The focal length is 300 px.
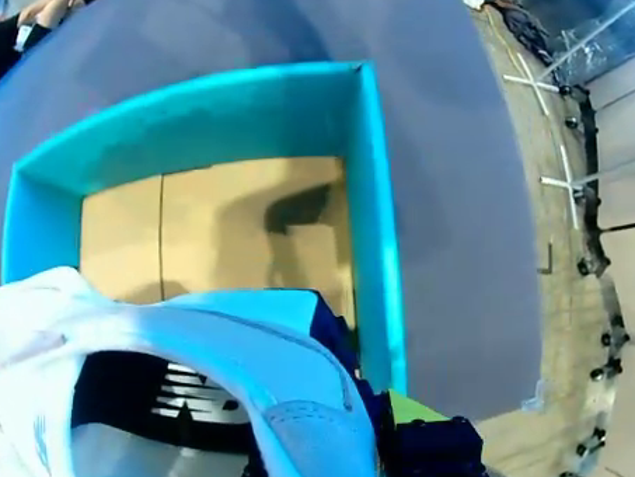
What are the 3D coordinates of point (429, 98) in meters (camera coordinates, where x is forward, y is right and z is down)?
(0.331, 0.134, -0.183)

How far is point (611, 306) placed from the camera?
1.03 meters

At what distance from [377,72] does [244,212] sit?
241mm

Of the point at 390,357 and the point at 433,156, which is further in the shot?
the point at 433,156

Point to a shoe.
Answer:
[201, 341]

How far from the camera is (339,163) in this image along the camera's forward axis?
313 mm

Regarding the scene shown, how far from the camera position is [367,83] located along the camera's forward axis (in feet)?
0.59

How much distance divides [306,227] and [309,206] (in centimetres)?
2.2

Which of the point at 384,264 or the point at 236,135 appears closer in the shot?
the point at 384,264

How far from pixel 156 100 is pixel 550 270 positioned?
1.51m

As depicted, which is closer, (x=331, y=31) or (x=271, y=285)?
(x=271, y=285)

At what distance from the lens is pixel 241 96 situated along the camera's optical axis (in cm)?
20.2

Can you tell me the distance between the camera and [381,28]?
1.157ft

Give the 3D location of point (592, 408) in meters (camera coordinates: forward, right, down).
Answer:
(0.946, 1.591, 0.965)

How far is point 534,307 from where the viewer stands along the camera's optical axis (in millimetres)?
292

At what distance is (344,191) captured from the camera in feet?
1.01

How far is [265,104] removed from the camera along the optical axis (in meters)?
0.22

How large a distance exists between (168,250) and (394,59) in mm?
366
